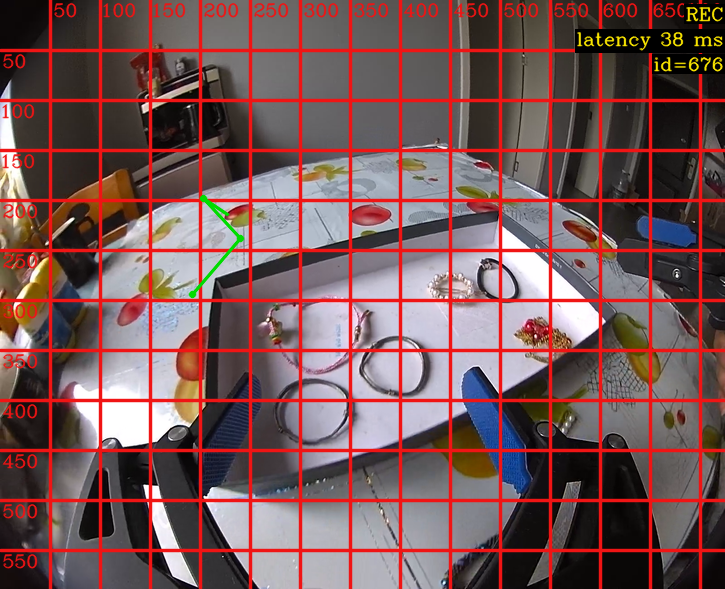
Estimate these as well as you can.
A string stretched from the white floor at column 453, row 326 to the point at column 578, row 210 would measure 108.2 inches.
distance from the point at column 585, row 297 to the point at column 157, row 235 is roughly 24.1 inches
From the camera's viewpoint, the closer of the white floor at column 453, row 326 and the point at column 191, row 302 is the white floor at column 453, row 326.
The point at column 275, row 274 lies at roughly 9.2 inches from the camera.
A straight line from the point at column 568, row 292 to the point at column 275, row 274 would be 10.4 inches long.
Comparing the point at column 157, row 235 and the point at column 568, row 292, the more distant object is the point at column 157, row 235.
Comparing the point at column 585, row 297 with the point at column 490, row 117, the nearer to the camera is the point at column 585, row 297.
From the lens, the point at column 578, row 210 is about 76.5 inches away.
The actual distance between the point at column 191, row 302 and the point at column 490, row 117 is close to 91.9 inches.
